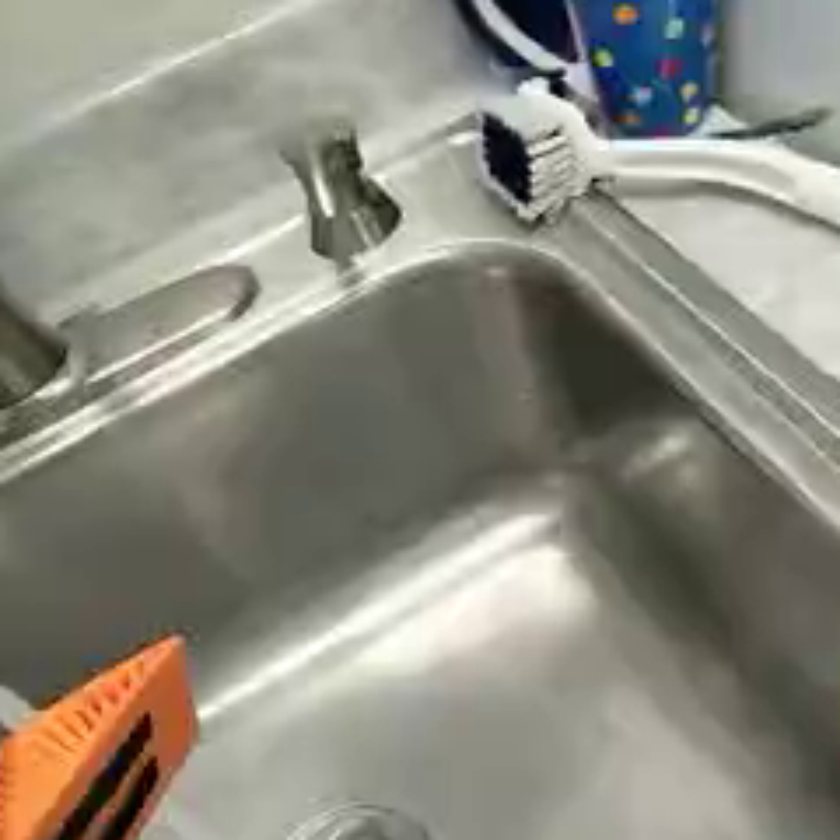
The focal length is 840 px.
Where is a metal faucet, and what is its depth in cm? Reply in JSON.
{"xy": [351, 218], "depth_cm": 45.6}
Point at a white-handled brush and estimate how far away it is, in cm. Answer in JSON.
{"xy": [544, 152], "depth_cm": 40.7}
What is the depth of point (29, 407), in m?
0.424
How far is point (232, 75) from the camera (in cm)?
47.4
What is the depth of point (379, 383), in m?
0.478
